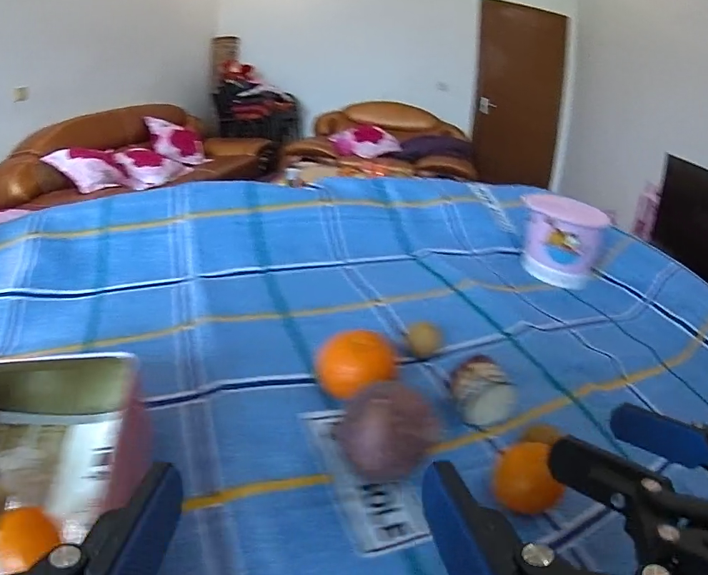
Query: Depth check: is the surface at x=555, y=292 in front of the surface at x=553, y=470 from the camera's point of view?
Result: no
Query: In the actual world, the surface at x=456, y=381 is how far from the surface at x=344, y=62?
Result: 4251 mm
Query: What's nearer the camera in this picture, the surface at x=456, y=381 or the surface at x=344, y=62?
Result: the surface at x=456, y=381
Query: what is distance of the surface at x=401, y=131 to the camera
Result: 3638 mm
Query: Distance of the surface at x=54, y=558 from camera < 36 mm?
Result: no
